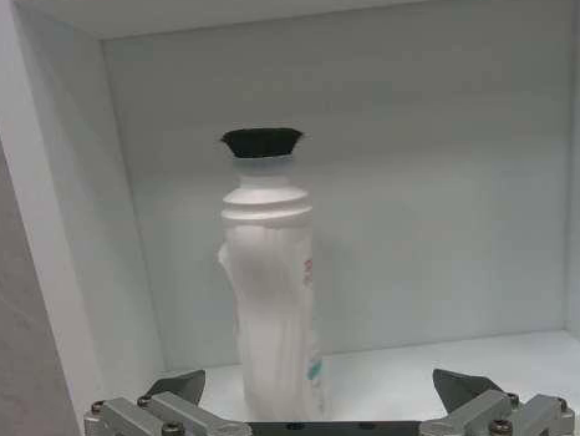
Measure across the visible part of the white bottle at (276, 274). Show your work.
Actual span ≈ 3.7 cm
Edges: (229, 277), (311, 272)
Span in pixels = √((311 - 229)² + (277 - 272)²) = 82 px
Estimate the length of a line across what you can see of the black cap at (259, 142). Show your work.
Actual span ≈ 3.0 cm
Edges: (226, 144), (296, 141)
Span in pixels = √((296 - 226)² + (144 - 141)²) = 70 px
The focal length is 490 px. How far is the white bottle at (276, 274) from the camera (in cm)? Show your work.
Distance from the camera = focal length · actual span / span in pixels = 490 · 3.7 / 82 = 22.1 cm
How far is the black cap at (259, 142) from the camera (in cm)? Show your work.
Distance from the camera = focal length · actual span / span in pixels = 490 · 3.0 / 70 = 21.0 cm
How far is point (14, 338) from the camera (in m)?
0.33
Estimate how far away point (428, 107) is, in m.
0.29
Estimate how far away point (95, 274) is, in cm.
23.1
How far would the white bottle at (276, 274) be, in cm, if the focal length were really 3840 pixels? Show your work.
Distance from the camera = focal length · actual span / span in pixels = 3840 · 3.7 / 82 = 173.3 cm
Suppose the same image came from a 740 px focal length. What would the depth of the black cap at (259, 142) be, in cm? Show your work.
Distance from the camera = focal length · actual span / span in pixels = 740 · 3.0 / 70 = 31.7 cm
